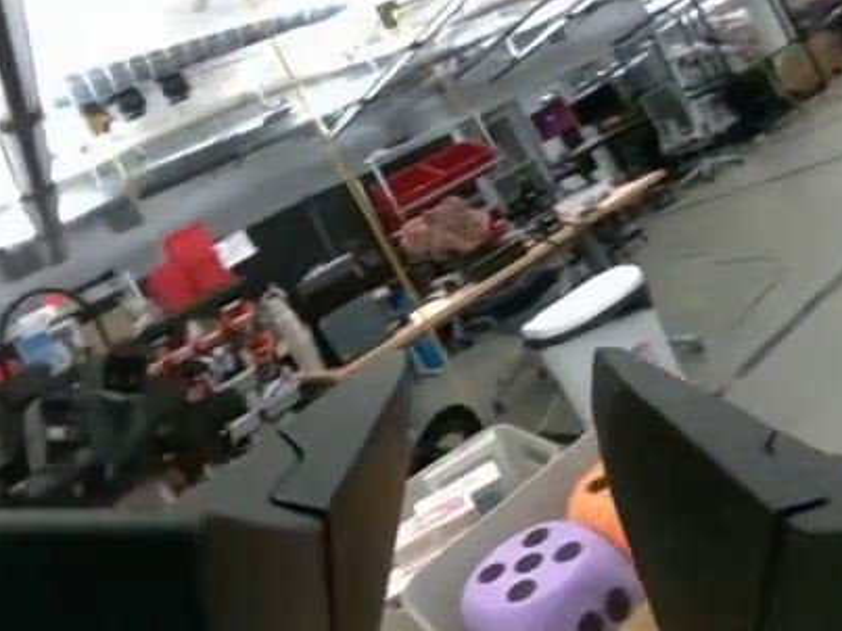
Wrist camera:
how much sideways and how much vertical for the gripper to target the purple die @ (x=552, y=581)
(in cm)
4.7 centimetres to the right, 20.6 centimetres down.
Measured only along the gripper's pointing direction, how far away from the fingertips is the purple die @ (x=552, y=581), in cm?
15.6 centimetres.
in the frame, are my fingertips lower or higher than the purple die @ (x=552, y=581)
Higher.
